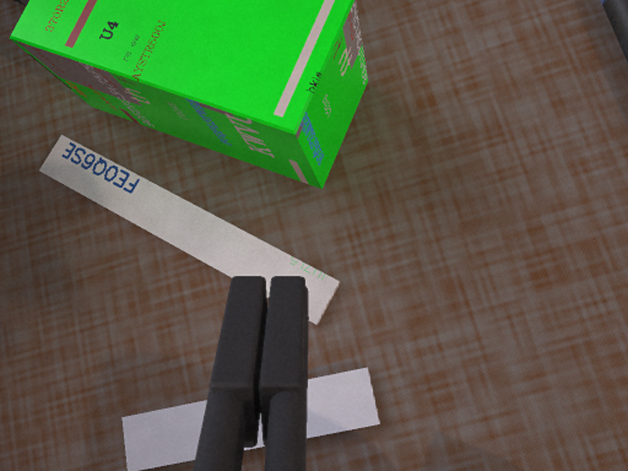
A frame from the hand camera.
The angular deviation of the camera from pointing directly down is 16 degrees.
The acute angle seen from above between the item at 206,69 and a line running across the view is 23 degrees.
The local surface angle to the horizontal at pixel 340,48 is 89 degrees.
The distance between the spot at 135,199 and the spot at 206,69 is 7.4 centimeters.
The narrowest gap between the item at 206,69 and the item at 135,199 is 1.7 centimeters.
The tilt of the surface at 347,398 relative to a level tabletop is 0 degrees.
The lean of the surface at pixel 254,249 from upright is 90 degrees.
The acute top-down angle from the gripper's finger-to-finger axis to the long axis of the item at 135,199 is 29 degrees.
